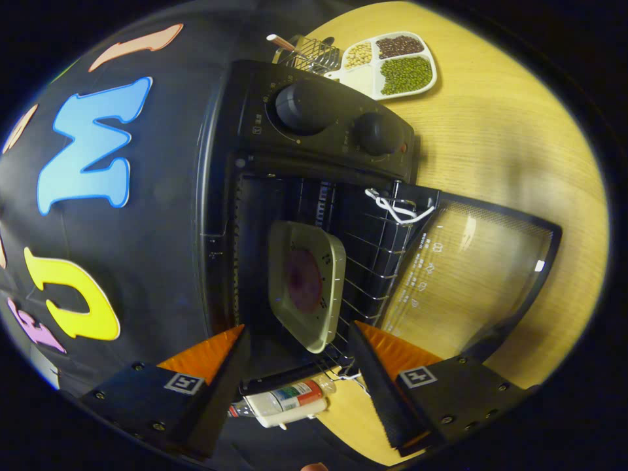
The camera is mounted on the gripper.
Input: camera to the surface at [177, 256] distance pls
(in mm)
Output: Around 358 millimeters.
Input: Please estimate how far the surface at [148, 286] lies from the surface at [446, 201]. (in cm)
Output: Just about 52.8 centimeters.
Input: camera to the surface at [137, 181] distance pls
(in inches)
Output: 10.6 inches from the camera.
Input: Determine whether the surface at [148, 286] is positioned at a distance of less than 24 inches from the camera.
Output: Yes
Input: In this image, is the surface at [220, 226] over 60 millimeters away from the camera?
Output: Yes
